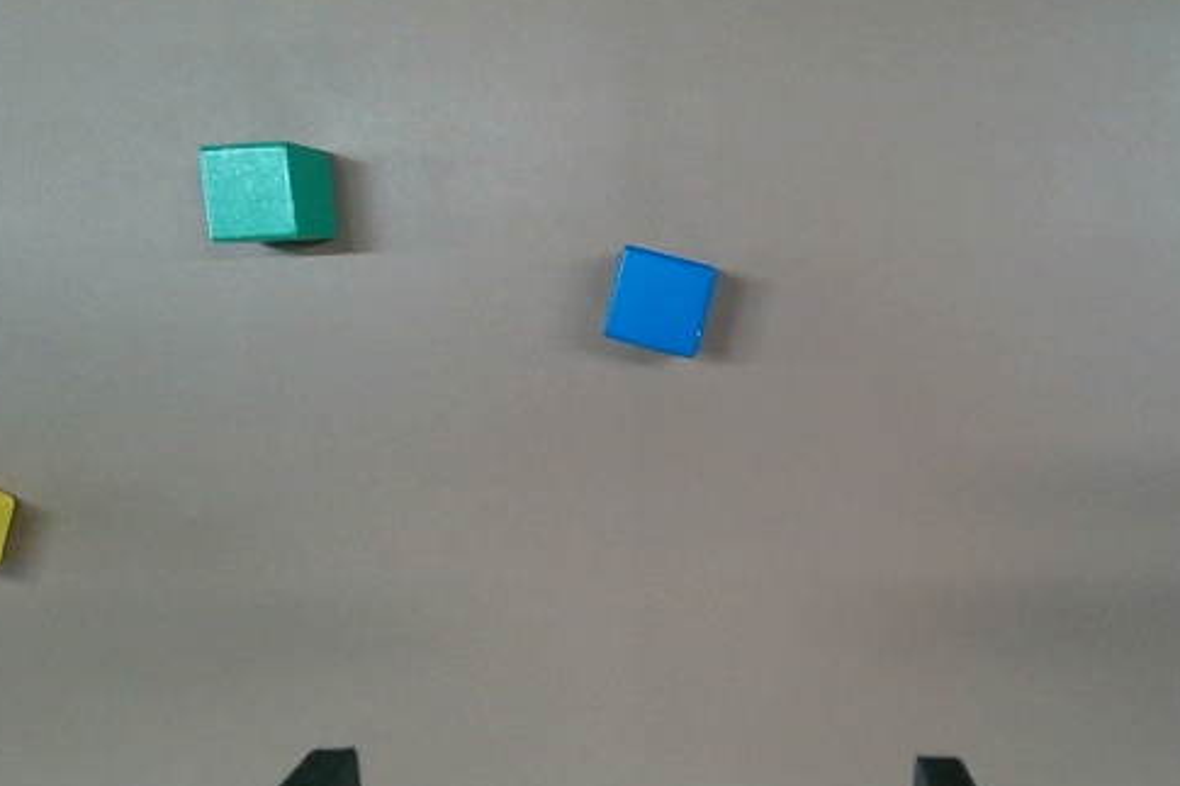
To fit around the block at pixel (662, 293), the fingers should spread 49 millimeters.
From the look of it, the block at pixel (662, 293) is 478 millimeters from the camera.
